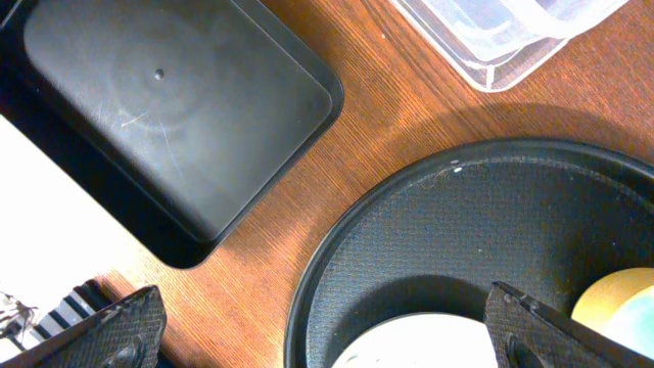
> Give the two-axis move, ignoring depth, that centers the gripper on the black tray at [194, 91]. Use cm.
left by 10.9cm, up by 2.2cm
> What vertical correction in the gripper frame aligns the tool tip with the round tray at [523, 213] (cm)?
down by 6.4cm
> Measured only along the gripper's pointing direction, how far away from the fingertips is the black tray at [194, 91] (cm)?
20.5cm
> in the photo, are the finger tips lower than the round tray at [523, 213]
yes
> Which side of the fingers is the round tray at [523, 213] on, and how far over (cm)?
right by 15.6cm
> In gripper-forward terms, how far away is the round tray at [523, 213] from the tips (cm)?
15.6cm
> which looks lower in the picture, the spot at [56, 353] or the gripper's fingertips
the spot at [56, 353]
